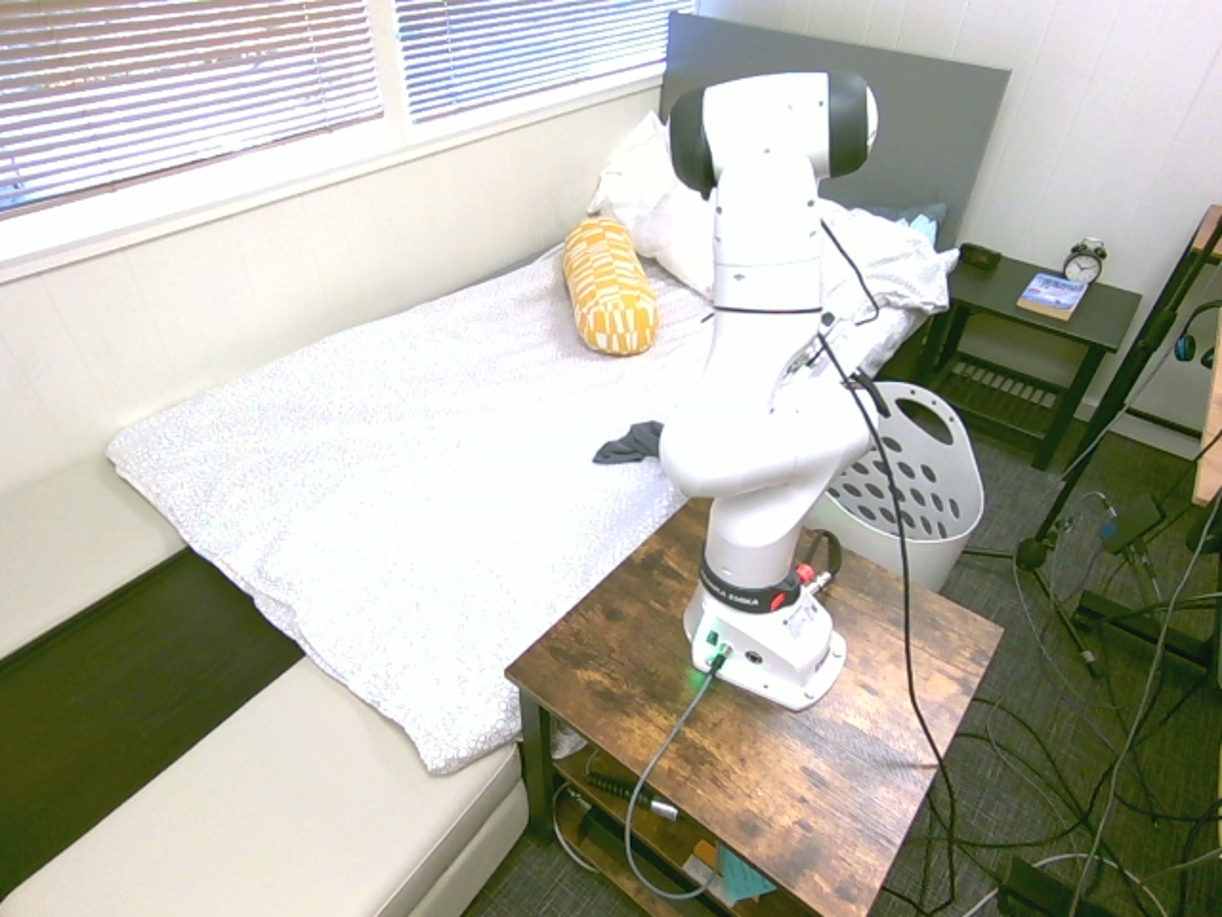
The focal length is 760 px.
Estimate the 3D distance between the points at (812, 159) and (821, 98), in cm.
5.6
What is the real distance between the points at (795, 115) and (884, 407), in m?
0.64
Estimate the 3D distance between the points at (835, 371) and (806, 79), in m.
0.57
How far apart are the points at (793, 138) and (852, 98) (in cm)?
6.4
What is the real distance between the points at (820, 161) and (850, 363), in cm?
54.1
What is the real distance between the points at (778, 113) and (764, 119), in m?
0.01
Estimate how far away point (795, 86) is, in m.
0.74
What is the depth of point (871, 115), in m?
0.75
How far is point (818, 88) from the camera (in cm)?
73.7
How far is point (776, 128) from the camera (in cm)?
74.6
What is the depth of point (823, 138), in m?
0.74
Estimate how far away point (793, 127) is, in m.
0.74
